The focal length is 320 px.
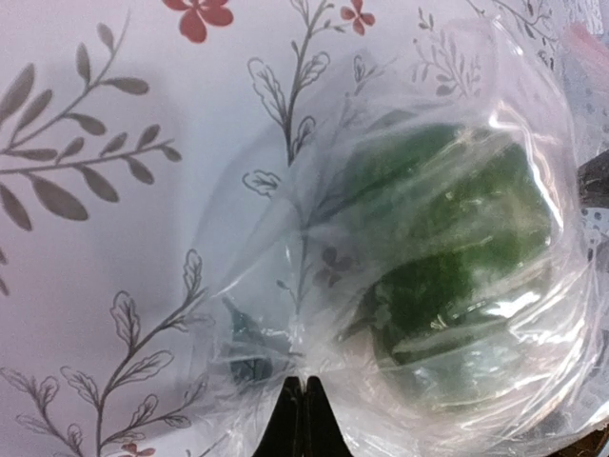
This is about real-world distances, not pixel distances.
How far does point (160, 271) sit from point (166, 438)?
0.057m

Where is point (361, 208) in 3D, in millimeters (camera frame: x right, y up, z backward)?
(18, 5, -97)

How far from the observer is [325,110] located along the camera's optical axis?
82 millimetres

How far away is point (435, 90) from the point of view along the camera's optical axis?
0.104 meters

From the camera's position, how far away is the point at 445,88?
107mm

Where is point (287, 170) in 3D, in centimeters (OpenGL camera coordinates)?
(-0.3, 1.3, -8.0)

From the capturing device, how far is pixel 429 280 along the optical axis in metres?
0.109

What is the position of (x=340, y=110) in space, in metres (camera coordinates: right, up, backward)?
(0.010, 0.031, -0.084)

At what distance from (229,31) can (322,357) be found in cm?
9.8

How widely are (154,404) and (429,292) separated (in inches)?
3.85

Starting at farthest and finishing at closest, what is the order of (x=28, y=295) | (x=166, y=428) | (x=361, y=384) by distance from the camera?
(x=361, y=384), (x=166, y=428), (x=28, y=295)

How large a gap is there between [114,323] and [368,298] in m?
0.076

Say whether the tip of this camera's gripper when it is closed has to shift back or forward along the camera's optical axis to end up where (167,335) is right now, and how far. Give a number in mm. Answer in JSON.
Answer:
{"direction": "back", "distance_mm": 20}

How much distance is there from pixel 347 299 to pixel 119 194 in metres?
0.073

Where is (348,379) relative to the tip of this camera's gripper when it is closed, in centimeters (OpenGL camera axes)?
(1.6, -0.3, -1.3)

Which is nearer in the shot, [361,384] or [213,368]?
[213,368]

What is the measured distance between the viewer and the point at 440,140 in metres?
0.107

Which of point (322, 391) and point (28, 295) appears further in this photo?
point (322, 391)

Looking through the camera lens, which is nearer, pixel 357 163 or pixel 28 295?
pixel 28 295

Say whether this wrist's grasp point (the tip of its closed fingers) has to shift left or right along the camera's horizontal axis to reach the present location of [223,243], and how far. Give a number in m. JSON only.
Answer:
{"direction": "left", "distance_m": 0.019}

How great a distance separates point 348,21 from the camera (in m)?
0.078

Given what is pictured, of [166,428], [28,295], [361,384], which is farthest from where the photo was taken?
[361,384]

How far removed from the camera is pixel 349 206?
9.4 cm

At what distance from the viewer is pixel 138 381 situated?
2.79 inches

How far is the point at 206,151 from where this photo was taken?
0.223 feet

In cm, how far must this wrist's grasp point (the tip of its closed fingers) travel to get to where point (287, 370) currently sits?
0.9

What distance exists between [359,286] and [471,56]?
106mm
